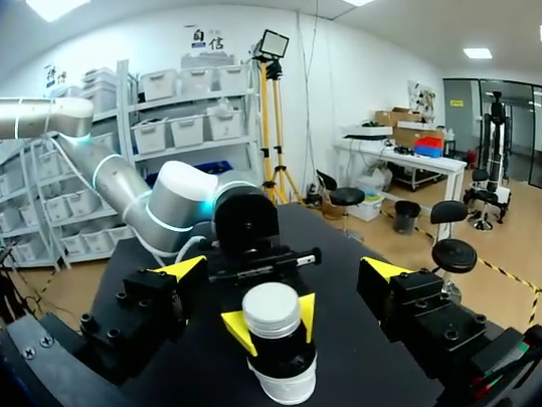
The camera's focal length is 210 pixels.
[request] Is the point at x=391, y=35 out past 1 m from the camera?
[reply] Yes.
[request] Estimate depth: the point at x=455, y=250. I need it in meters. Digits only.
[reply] 0.85
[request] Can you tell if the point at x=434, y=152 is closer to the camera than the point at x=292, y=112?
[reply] Yes.
